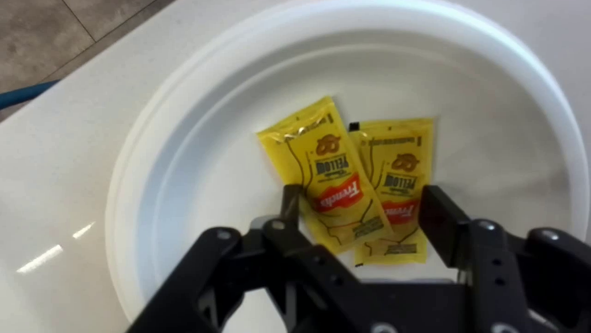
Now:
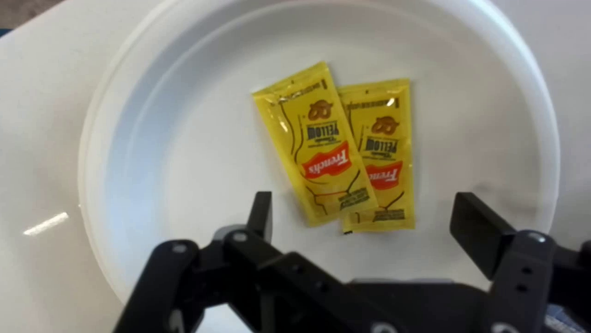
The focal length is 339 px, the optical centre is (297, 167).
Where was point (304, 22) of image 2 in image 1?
[306, 60]
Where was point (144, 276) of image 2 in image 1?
on the gripper
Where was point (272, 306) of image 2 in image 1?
on the gripper
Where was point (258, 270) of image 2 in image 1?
on the gripper
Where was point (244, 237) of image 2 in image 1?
on the gripper
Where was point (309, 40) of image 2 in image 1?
[312, 76]
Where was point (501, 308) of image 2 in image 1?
on the gripper
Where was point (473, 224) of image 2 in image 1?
on the gripper
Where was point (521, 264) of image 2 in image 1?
on the gripper
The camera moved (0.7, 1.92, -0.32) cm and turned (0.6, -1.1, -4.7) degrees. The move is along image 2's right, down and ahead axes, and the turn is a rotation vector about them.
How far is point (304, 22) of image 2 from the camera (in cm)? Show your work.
Same point in image 1: (306, 60)
Lens distortion: small
Without the rotation = (306, 60) rotated by (-0.6, 1.1, 4.7) degrees = (321, 65)
Shift in y = 65 − 22 = 43 px
Pixels from centre = 65 − 167 = -102 px
Depth = (focal length × move down − pixels from centre × move ahead) / shift = (339 × 1.92 − (-102) × (-0.32)) / 43 = (650.88 − 32.64) / 43 = 618.24 / 43 = 14.4 cm
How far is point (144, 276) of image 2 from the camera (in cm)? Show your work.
Same point in image 1: it moves with the camera, so can't triangulate
Estimated depth ≈ 9.5 cm
